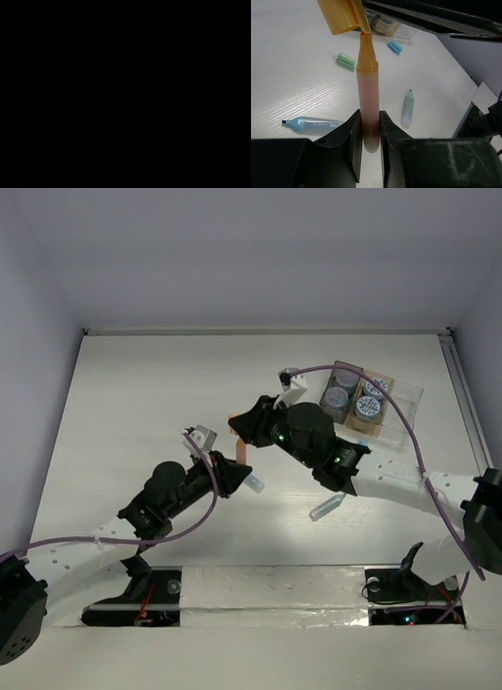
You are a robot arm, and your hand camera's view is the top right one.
Looking at the mint marker at (408,110), how wide is it?
=> about 0.9 inches
I'd like to know which is nearer the camera: the mint marker at (408,110) or the blue cap at (395,46).
=> the mint marker
depth from camera for the light blue marker at (314,124)
=> about 9.6 inches
